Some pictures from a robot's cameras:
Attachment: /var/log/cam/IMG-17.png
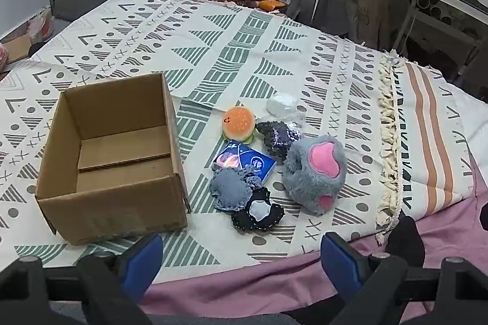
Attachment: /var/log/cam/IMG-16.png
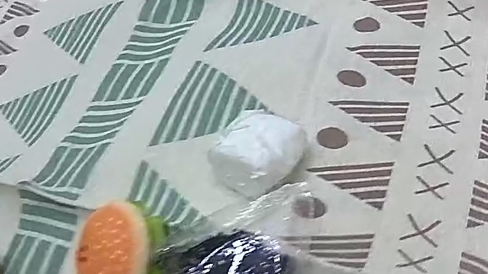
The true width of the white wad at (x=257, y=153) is 0.054 m.
